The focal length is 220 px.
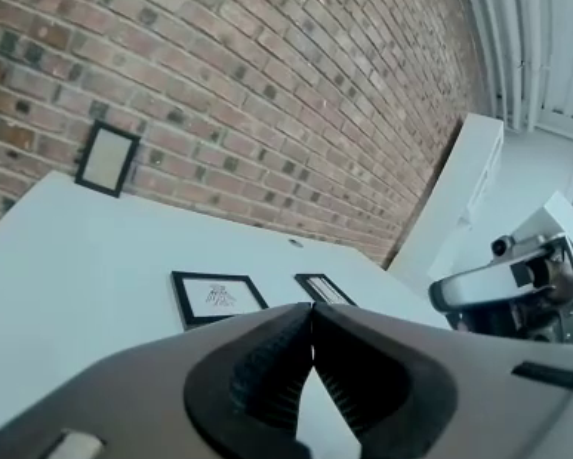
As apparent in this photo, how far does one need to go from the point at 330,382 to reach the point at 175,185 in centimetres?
60.6

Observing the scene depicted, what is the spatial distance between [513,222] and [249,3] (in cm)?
278.7

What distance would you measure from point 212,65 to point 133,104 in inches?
8.36

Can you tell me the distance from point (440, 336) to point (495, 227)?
105.82 inches

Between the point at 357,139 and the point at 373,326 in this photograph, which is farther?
the point at 357,139

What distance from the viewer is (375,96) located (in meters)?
0.77

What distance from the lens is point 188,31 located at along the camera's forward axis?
0.39m

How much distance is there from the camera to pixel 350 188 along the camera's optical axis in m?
0.96

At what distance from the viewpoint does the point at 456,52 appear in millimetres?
904

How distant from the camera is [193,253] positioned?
461mm

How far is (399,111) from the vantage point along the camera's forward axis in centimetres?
88.5

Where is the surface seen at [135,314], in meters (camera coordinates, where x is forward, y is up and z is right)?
(0.269, -0.117, -0.199)

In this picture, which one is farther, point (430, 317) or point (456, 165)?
point (456, 165)

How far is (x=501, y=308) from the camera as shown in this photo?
0.14 m

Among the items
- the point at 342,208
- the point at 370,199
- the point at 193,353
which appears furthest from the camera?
the point at 370,199

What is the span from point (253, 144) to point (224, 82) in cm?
19.6

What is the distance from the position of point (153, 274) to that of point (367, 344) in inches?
14.60

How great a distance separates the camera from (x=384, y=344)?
7.1cm

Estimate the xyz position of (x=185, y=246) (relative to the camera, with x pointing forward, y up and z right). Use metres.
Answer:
(0.470, -0.040, -0.216)

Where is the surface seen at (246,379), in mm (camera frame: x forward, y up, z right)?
(72, -52, -14)

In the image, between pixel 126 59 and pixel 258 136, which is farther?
pixel 258 136

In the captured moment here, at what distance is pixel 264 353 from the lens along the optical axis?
0.08m

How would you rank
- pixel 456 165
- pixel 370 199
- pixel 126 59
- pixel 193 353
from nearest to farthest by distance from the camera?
pixel 193 353
pixel 126 59
pixel 370 199
pixel 456 165
